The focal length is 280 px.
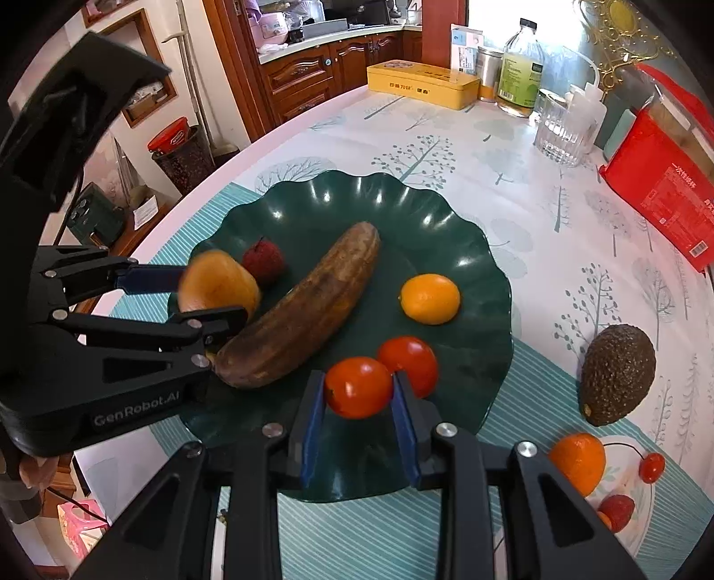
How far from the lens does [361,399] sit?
0.340 ft

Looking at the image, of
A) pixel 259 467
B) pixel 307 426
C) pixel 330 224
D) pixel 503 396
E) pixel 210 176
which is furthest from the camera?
pixel 210 176

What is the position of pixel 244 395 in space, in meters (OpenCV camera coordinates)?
(-0.073, 0.057, 0.160)

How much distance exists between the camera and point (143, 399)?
59 millimetres

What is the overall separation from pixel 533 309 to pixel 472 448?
0.505 ft

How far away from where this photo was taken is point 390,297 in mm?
184

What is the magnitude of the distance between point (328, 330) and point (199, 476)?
0.109m

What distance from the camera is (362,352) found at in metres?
0.169

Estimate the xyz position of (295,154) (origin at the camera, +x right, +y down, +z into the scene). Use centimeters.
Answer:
(-7.6, -18.6, 28.8)

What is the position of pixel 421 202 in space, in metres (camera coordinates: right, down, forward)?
(0.050, -0.083, 0.200)

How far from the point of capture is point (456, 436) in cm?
7.3

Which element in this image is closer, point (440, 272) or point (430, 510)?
point (430, 510)

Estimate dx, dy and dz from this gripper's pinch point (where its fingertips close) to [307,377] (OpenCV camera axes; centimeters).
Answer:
(-3.3, 0.8, 3.5)

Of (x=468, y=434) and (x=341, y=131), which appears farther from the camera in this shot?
(x=341, y=131)

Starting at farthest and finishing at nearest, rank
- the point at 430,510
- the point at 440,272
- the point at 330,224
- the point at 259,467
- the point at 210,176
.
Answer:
the point at 210,176 → the point at 330,224 → the point at 440,272 → the point at 430,510 → the point at 259,467

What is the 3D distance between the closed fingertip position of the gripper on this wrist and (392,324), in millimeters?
57

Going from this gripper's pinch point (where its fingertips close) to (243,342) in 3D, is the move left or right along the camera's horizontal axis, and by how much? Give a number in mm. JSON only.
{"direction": "left", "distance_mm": 66}

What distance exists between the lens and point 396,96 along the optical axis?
359 mm

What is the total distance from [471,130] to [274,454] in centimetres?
40.6

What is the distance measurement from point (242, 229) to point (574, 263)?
299 mm

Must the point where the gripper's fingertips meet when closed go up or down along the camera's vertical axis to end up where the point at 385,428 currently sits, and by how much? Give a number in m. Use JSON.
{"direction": "down", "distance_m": 0.033}

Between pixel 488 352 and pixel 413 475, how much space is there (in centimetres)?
10.3

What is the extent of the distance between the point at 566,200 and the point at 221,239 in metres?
0.362

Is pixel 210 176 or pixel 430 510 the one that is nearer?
pixel 430 510

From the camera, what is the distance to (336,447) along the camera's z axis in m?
0.139

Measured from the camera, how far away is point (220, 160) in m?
1.092

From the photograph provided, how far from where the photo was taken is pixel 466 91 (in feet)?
1.005
